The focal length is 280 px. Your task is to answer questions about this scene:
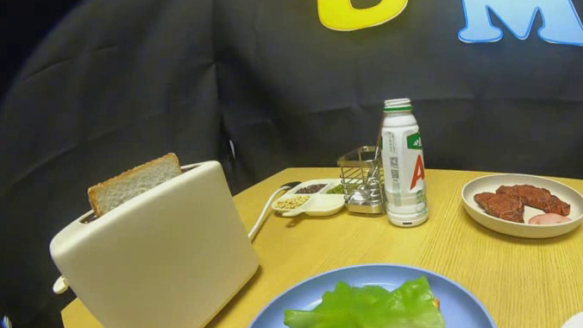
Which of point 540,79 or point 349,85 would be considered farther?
point 349,85

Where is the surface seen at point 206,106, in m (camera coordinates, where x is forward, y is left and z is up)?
(1.047, 0.341, 0.263)

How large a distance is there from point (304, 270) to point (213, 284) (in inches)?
4.61

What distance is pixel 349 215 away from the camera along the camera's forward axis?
472mm

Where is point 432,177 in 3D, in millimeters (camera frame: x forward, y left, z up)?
(578, -313, -26)

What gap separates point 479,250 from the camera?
272 millimetres

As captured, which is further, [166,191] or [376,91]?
[376,91]

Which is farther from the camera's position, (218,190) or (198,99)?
(198,99)

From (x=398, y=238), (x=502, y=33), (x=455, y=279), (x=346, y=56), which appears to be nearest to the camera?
(x=455, y=279)

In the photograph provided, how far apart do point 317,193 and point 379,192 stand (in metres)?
0.15

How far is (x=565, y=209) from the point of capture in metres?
0.27

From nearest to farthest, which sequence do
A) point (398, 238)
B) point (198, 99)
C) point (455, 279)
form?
1. point (455, 279)
2. point (398, 238)
3. point (198, 99)

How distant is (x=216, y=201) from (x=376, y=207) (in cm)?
26.1

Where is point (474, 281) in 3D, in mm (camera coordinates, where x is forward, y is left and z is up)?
(217, -182, -134)

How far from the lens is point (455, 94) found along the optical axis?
0.60 metres

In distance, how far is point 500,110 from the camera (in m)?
0.54

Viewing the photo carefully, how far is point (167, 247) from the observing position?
243 mm

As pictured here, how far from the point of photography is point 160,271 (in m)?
0.23

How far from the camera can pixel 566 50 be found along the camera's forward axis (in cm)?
38.4

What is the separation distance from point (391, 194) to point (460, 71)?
0.46 metres

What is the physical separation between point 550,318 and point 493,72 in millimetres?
637

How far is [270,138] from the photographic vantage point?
3.204ft

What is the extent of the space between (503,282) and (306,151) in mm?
740
